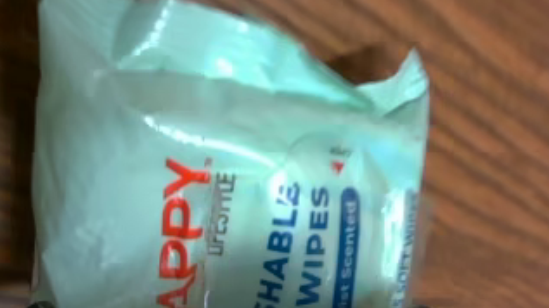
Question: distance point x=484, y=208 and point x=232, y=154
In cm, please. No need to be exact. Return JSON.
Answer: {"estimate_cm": 11}

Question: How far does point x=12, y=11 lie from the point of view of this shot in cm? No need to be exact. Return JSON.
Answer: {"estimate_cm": 9}

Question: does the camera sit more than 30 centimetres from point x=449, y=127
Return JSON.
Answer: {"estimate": false}

